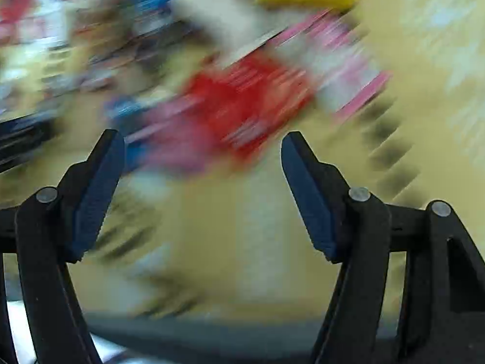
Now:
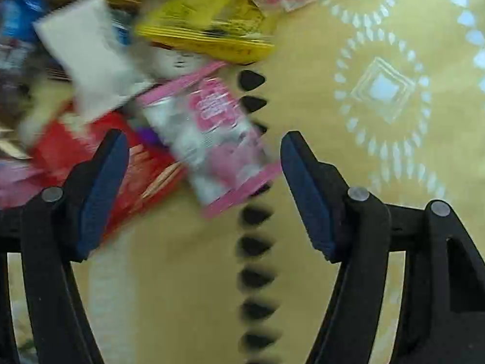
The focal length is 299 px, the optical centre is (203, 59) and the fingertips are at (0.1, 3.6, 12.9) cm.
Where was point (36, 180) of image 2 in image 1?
[192, 111]
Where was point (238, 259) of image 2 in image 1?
[369, 146]
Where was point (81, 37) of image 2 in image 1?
[216, 4]
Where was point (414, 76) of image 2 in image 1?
[462, 7]
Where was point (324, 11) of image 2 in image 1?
out of view
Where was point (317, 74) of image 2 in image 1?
[394, 15]
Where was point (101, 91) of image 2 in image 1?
[242, 39]
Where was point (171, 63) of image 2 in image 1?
[289, 16]
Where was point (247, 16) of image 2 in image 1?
out of view
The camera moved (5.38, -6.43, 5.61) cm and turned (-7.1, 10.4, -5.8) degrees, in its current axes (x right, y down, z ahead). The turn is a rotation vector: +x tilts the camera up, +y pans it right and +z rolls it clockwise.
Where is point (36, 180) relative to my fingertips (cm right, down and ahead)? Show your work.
Same point in image 1: (192, 111)
Lens distortion: too large to triangulate
Estimated depth ≈ 15.4 cm
Right of the camera ≈ -10.4 cm
Down from the camera ≈ 7.5 cm
From the fingertips = (right, down, depth) - fingertips = (-10.4, 7.5, 15.4) - (0.1, 3.6, 12.9) = (-10.5, 3.9, 2.5) cm
Would the fingertips close on that exact spot? no
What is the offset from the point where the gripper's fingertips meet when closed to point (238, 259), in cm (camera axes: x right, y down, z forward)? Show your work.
Same point in image 1: (369, 146)
Lens distortion: too large to triangulate
Estimated depth ≈ 13.5 cm
Right of the camera ≈ 1.9 cm
Down from the camera ≈ 10.8 cm
From the fingertips = (right, down, depth) - fingertips = (1.9, 10.8, 13.5) - (0.1, 3.6, 12.9) = (1.8, 7.2, 0.6) cm
Would the fingertips close on that exact spot? no
